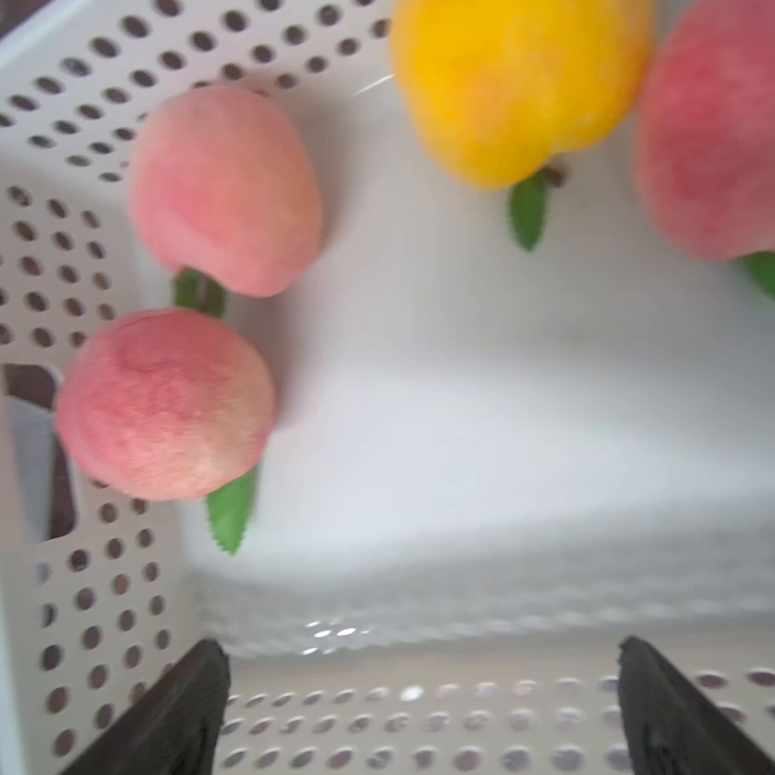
Centering the claw on the red peach at (x=164, y=407) means moving it nine centimetres left and one centimetre up.
The remaining forward travel before the fingers are even with the red peach at (x=164, y=407) is eight centimetres.
Lining my fingers up with the white perforated basket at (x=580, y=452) takes a sideways move of six centimetres right.
Projected onto the approach axis, the distance from the fingertips to the white perforated basket comes to nine centimetres.
